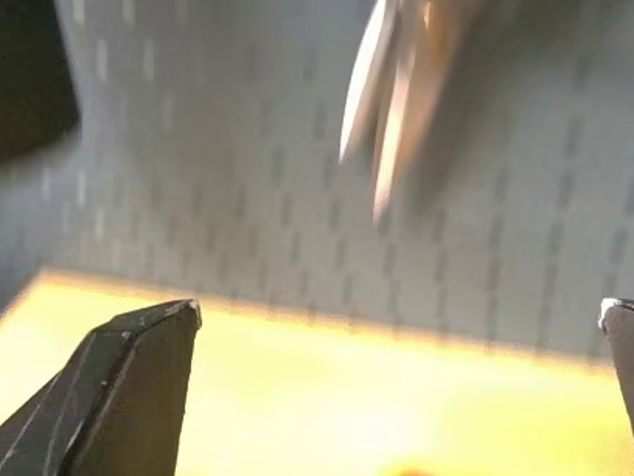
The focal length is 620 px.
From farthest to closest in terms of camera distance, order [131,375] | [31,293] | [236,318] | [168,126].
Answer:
1. [31,293]
2. [236,318]
3. [168,126]
4. [131,375]

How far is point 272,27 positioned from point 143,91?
0.245 ft

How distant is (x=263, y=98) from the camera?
0.246m

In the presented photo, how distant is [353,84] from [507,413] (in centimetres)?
17.4

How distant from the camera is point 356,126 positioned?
23.3 centimetres

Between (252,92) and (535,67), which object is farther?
(252,92)

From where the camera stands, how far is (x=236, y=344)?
0.350 m

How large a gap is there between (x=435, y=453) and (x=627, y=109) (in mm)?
172

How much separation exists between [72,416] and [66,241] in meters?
0.332

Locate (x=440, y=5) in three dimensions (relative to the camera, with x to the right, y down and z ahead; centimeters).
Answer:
(3.5, -6.6, 17.5)

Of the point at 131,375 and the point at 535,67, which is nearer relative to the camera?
the point at 131,375

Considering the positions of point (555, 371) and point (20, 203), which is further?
point (20, 203)

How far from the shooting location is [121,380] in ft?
0.242

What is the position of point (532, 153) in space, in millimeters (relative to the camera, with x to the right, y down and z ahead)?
(77, -30, 216)

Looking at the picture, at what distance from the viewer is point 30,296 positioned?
418mm

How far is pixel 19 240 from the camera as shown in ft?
1.295

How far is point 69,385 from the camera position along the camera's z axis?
2.84 inches

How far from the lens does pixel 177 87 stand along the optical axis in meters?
0.261

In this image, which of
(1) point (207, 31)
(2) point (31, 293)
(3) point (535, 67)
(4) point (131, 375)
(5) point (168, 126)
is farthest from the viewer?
(2) point (31, 293)

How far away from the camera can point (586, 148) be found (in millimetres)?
208

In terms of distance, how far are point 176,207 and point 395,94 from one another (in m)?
0.147

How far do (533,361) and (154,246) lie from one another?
0.210m

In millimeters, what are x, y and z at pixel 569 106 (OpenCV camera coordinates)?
(84, -44, 200)
